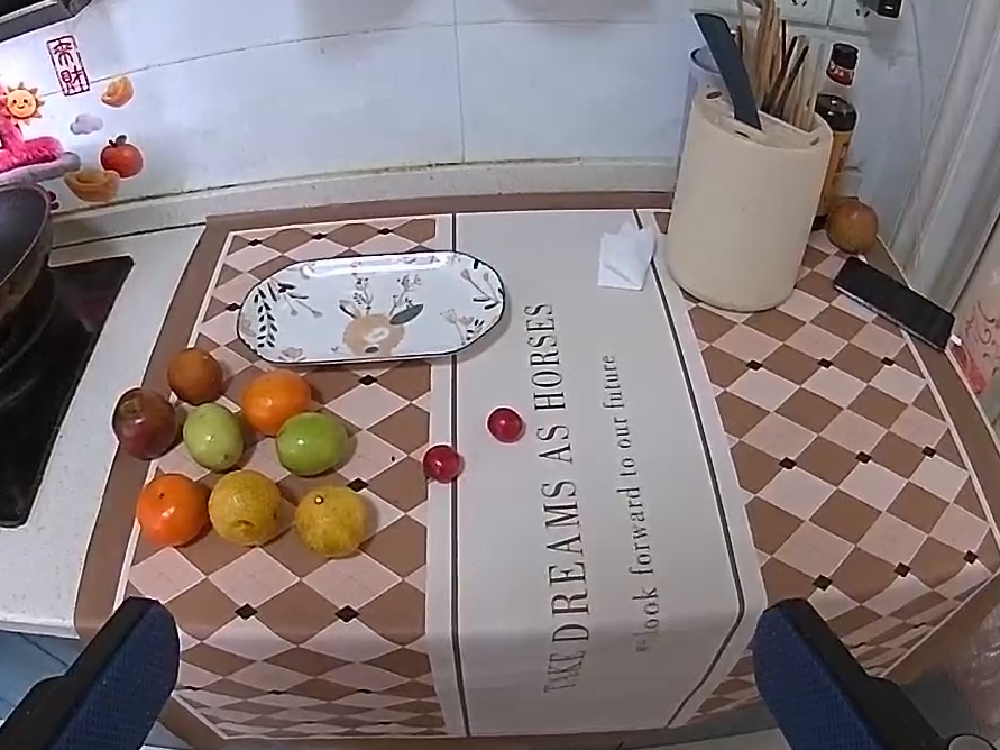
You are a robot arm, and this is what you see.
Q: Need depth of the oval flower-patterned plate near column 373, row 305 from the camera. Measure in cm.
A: The oval flower-patterned plate near column 373, row 305 sits about 73.9 cm away.
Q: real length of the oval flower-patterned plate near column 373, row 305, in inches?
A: I'd say 11.4 in.
